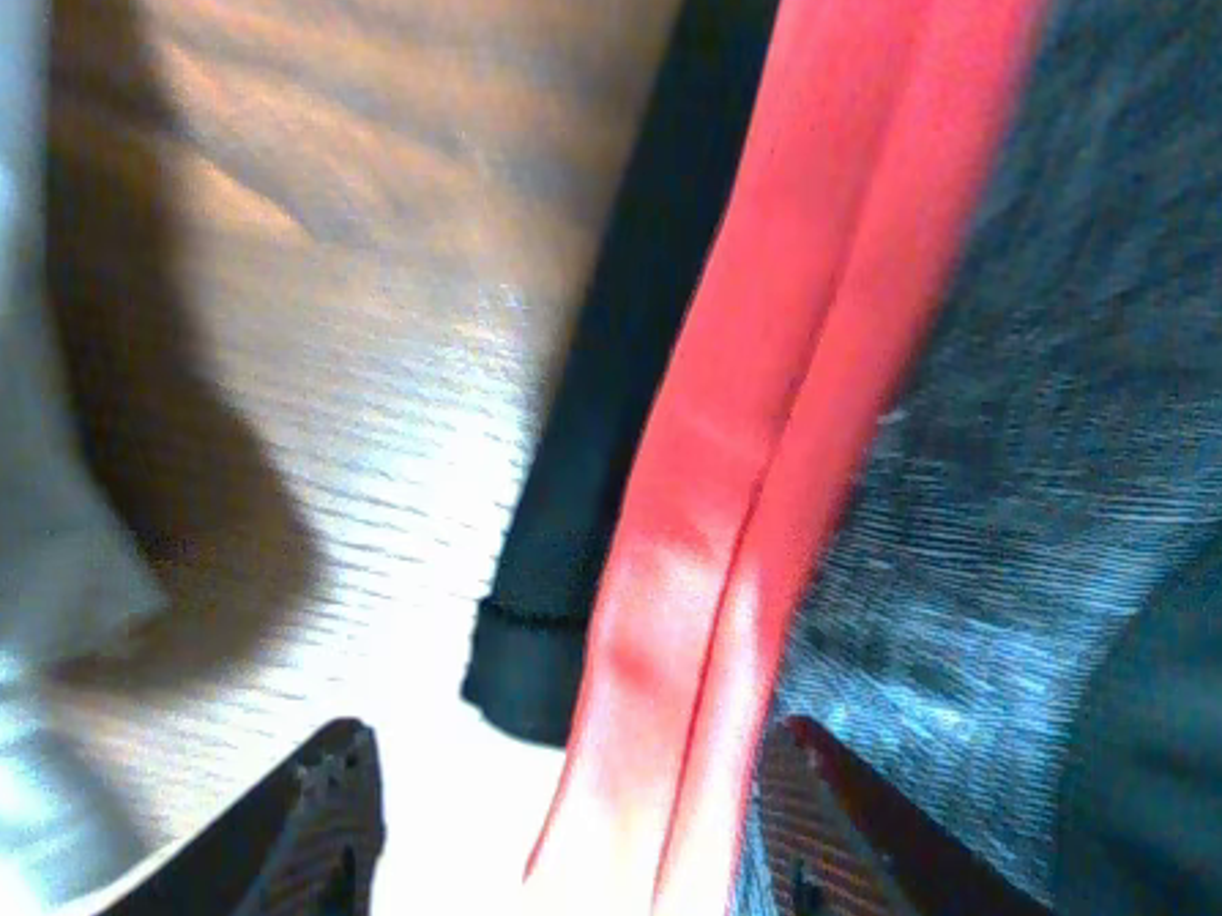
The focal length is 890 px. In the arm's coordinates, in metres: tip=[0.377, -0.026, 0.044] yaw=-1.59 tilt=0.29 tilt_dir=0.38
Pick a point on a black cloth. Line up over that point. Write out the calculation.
Black cloth: at (526, 663)
Spot straight below the gripper: (594, 638)
Error right in the picture ≈ -0.013 m
Error up in the picture ≈ -0.012 m
Picture right, in the arm's axes = (cos(yaw), sin(yaw)) = (cos(-1.59), sin(-1.59)) = (-0.019, -1.000)
Picture up, in the arm's axes = (-sin(yaw), cos(yaw)) = (1.000, -0.019)
Move = error right × picture right + error up × picture up = -0.013 × (-0.019, -1.000) + (-0.012) × (1.000, -0.019) = (-0.012, 0.013) m
Goal = tip + move = (0.377, -0.026) + (-0.012, 0.013) = (0.365, -0.013) m
Length of the move = √((-0.012)² + 0.013²) = 0.018 m
Already lined up (within 0.02 m)? 0.018 < 0.02, so yes
